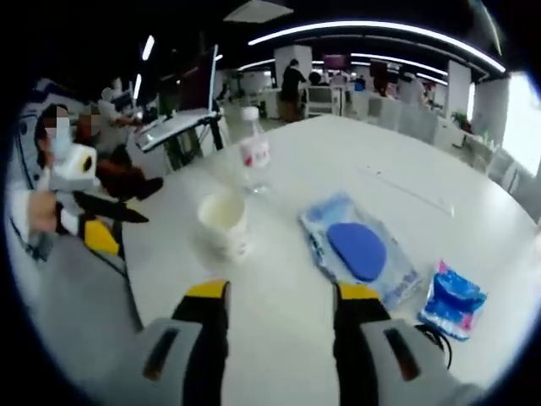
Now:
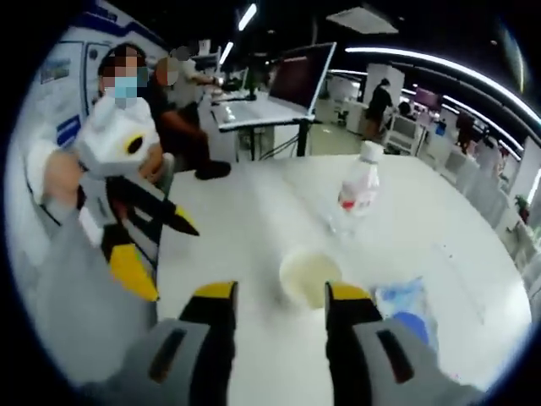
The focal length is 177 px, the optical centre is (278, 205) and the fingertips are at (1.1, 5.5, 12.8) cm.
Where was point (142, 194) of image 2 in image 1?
[100, 202]
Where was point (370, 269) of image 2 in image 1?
[292, 205]
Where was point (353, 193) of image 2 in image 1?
[248, 150]
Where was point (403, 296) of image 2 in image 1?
[331, 212]
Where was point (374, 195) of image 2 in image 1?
[267, 145]
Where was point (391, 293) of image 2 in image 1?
[317, 213]
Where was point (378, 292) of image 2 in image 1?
[303, 217]
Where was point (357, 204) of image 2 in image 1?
[254, 156]
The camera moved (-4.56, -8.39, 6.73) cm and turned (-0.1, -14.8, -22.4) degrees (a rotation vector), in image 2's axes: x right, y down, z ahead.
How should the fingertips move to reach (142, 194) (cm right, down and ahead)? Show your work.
Match in image 1: (100, 202)
Lens distortion: too large to triangulate
Estimated depth ≈ 17.0 cm
Right of the camera ≈ -16.7 cm
Down from the camera ≈ -1.3 cm
From the fingertips = (right, down, depth) - fingertips = (-16.7, -1.3, 17.0) - (1.1, 5.5, 12.8) = (-17.8, -6.8, 4.2) cm
Between the fingers? no
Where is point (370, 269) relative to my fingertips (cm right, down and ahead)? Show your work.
Match in image 1: (292, 205)
Lens distortion: too large to triangulate
Estimated depth ≈ 26.0 cm
Right of the camera ≈ 15.8 cm
Down from the camera ≈ 11.0 cm
From the fingertips = (right, down, depth) - fingertips = (15.8, 11.0, 26.0) - (1.1, 5.5, 12.8) = (14.7, 5.5, 13.2) cm
Between the fingers? no
